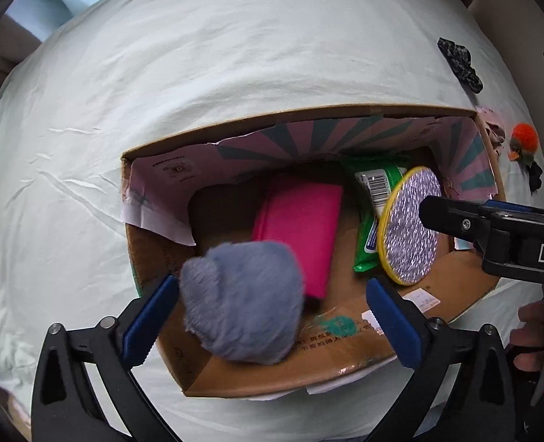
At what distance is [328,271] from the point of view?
16.5cm

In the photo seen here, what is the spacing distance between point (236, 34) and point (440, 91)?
31.7 centimetres

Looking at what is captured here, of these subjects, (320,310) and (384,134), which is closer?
(384,134)

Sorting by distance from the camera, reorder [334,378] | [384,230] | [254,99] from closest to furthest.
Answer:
1. [334,378]
2. [384,230]
3. [254,99]

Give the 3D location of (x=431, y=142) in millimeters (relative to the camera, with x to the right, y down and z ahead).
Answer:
(172, -83, 182)

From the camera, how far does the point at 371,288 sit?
0.335 feet

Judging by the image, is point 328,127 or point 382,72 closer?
point 328,127

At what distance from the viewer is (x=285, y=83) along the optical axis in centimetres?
21.4

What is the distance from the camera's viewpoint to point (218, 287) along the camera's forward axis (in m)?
0.113

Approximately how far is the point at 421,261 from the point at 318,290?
4.00 inches

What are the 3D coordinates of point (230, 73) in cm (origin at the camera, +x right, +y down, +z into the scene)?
(-4.9, -17.2, 21.4)

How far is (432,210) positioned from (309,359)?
0.116 metres

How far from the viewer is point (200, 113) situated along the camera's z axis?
0.686 ft

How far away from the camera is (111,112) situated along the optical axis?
0.208 m

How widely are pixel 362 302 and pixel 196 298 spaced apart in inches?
5.57

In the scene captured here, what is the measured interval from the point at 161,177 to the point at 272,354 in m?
0.143

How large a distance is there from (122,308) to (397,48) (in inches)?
20.53

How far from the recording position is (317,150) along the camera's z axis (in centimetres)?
16.7

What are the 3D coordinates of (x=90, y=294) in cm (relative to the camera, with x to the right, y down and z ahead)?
(-22.2, 9.3, 19.3)

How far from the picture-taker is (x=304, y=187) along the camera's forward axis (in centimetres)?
17.2

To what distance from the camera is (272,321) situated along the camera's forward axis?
0.385 ft

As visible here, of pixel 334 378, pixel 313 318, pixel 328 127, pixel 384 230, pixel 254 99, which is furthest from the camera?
pixel 254 99

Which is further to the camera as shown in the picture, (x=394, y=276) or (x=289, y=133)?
(x=394, y=276)
